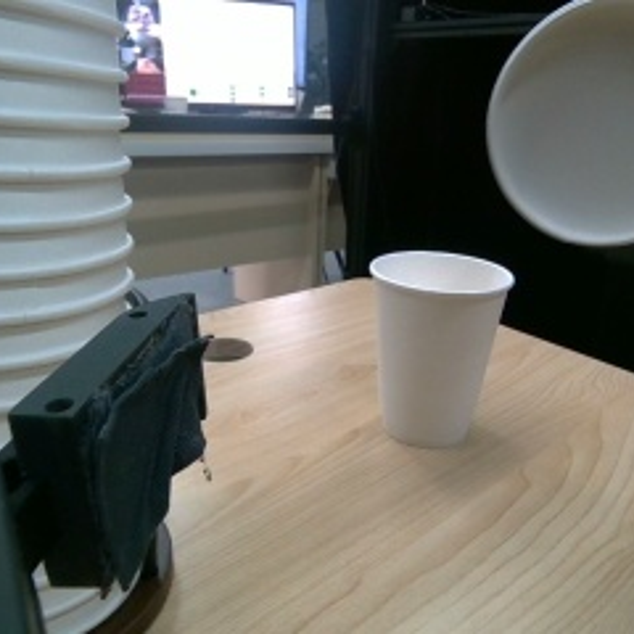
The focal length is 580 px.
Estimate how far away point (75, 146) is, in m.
0.167
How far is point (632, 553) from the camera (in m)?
0.288
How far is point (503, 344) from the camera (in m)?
0.536
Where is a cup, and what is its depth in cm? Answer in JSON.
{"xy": [431, 297], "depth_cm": 32.0}
